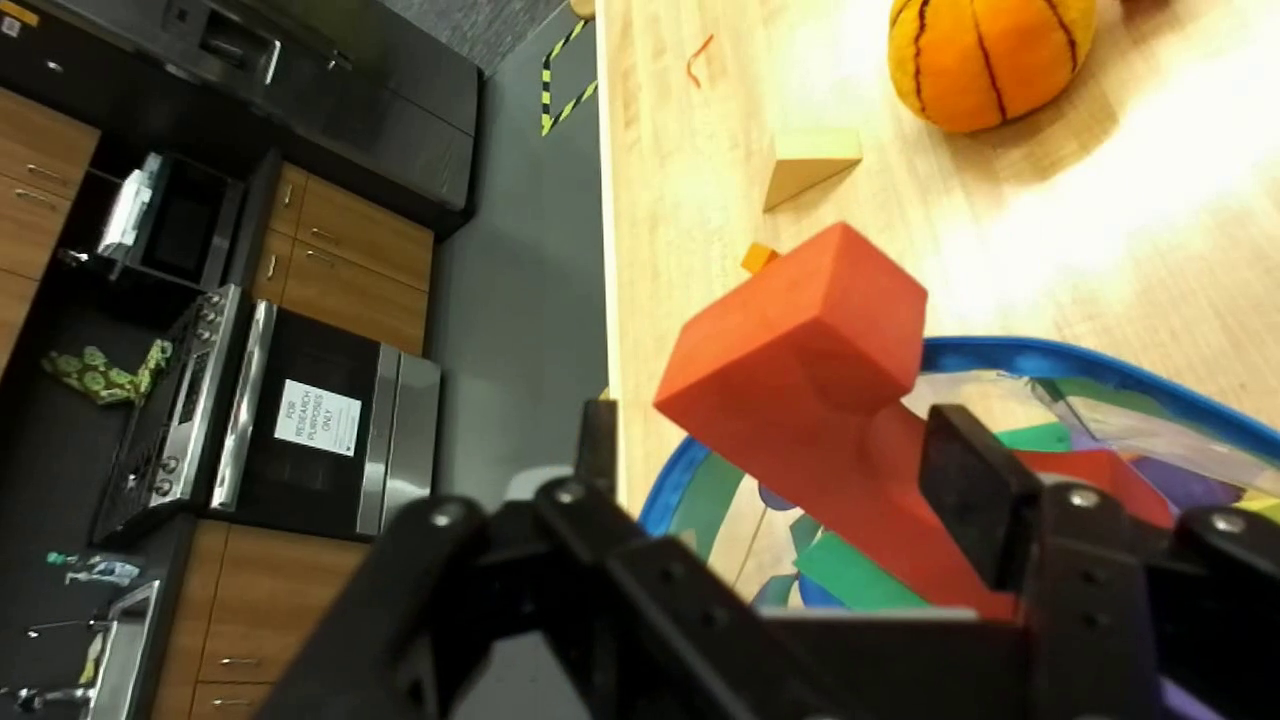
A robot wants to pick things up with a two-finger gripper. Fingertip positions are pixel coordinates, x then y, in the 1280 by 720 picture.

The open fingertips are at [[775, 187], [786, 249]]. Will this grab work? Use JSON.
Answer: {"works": false, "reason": "finger_hits_object"}

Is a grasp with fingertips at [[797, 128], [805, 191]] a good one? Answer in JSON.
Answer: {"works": true}

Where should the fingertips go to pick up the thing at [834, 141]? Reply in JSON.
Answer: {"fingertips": [[808, 118], [812, 192]]}

